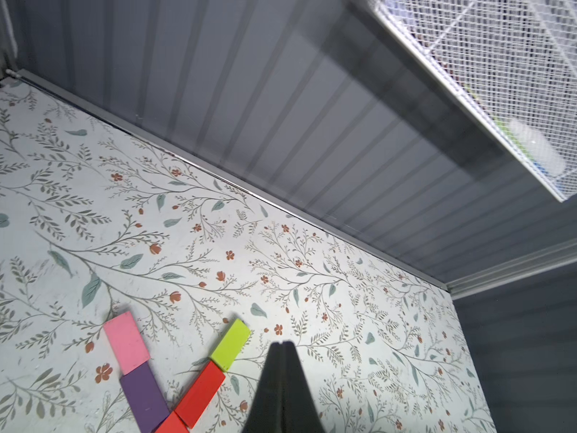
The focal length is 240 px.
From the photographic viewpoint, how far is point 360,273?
0.588 meters

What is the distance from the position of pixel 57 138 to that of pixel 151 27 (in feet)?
0.686

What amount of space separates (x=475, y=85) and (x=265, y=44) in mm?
273

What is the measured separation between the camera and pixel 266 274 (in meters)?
0.441

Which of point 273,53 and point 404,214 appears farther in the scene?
point 404,214

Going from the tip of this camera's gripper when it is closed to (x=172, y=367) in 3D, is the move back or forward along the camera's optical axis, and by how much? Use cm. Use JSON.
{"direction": "forward", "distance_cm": 20.2}

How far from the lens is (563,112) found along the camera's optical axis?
0.987 ft

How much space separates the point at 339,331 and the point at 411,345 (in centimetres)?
21.3

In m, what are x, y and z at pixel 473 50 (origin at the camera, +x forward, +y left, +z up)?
(0.263, -0.195, 0.164)

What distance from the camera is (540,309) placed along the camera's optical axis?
2.109ft

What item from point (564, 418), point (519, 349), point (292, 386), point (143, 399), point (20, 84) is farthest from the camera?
point (519, 349)

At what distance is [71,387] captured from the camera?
0.793ft

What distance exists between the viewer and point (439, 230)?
0.637m

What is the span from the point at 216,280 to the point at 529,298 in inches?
32.04

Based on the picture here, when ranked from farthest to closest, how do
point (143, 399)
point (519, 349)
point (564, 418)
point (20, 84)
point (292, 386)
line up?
point (519, 349)
point (564, 418)
point (20, 84)
point (143, 399)
point (292, 386)

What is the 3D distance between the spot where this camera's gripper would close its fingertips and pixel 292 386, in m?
0.026

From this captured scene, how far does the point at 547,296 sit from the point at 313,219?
628 millimetres

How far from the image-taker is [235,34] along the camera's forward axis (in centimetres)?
34.5

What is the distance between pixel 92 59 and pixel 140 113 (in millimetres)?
95

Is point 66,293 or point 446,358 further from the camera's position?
point 446,358

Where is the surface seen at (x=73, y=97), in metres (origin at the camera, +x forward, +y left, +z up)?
(0.409, 0.378, 0.195)

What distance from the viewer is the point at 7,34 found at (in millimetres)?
350

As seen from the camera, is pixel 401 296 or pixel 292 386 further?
pixel 401 296

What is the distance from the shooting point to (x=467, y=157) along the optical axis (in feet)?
1.548

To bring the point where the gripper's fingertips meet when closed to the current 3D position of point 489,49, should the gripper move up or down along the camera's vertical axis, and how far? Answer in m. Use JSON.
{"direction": "up", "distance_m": 0.218}

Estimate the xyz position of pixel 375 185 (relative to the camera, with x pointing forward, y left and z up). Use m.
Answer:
(0.540, -0.189, 0.063)

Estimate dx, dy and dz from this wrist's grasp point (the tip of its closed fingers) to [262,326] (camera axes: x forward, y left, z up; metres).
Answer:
(0.293, 0.039, -0.115)
